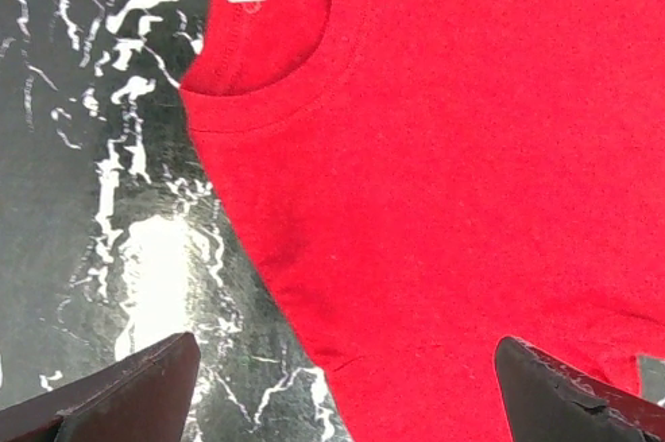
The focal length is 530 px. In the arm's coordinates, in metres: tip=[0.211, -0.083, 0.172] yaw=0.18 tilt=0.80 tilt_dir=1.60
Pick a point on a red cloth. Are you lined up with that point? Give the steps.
Red cloth: at (466, 152)
Spot straight below the gripper: (307, 298)
Gap right in the picture ≈ 0.093 m
Gap up in the picture ≈ 0.087 m
Picture right, in the arm's axes = (cos(yaw), sin(yaw)) = (cos(0.18), sin(0.18)) = (0.984, 0.179)
Picture up, in the arm's axes = (-sin(yaw), cos(yaw)) = (-0.179, 0.984)
Move = gap right × picture right + gap up × picture up = 0.093 × (0.984, 0.179) + 0.087 × (-0.179, 0.984) = (0.076, 0.102) m
New position = tip + move = (0.211, -0.083) + (0.076, 0.102) = (0.287, 0.019) m
Length of the move = √(0.076² + 0.102²) = 0.127 m
Lined up (within 0.02 m)? 0.127 ≥ 0.02, so no
